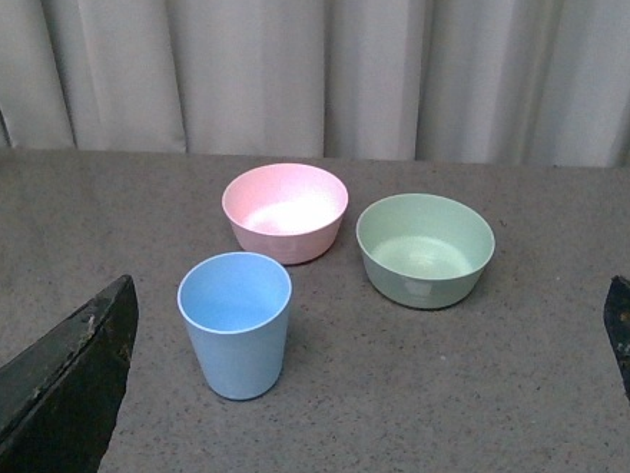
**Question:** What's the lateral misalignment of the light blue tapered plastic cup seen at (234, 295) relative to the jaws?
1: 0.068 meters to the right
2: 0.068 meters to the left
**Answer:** 2

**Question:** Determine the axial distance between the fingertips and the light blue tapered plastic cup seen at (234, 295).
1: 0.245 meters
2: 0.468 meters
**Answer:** 1

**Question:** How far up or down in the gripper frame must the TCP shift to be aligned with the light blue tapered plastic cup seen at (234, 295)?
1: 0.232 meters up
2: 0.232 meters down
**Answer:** 2

